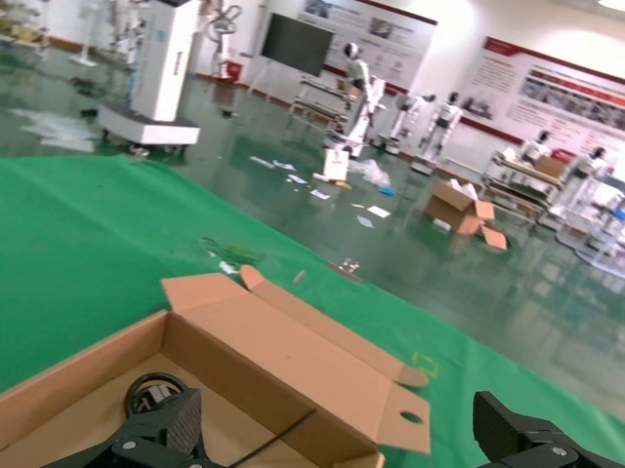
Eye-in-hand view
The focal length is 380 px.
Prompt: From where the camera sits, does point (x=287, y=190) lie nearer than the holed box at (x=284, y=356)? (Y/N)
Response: N

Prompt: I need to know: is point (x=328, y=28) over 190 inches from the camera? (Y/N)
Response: Y

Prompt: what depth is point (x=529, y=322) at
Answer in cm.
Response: 279.5 centimeters

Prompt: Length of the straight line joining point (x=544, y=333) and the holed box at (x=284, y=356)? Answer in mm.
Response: 2914 millimeters

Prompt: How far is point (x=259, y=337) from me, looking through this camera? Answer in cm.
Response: 41.2 centimeters

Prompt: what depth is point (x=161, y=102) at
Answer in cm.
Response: 269.8 centimeters

